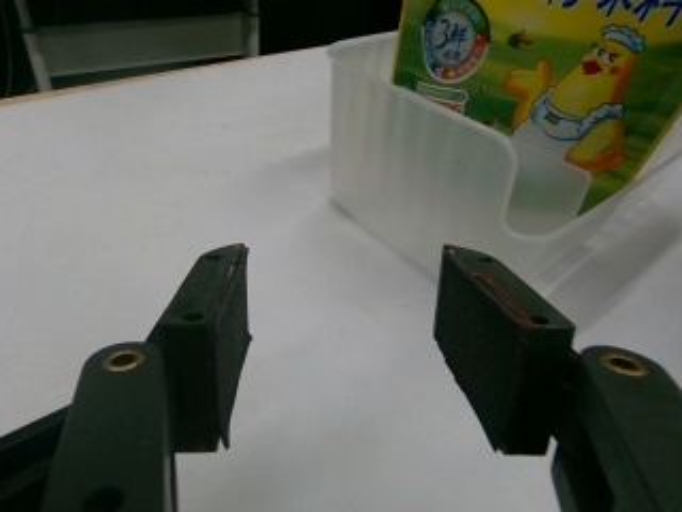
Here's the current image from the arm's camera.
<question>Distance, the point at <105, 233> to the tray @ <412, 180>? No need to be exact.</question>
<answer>169 millimeters</answer>
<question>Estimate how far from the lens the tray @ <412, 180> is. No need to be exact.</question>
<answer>229 millimeters</answer>
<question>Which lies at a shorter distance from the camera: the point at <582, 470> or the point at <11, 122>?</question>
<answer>The point at <582, 470></answer>
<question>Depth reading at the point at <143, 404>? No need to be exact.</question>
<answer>58 millimeters</answer>
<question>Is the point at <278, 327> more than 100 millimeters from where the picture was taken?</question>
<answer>Yes</answer>
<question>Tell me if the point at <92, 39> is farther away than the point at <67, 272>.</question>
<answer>Yes</answer>
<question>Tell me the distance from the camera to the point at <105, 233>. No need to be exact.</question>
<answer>248 millimeters</answer>
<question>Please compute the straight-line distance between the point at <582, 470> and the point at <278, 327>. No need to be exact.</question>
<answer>161 millimeters</answer>
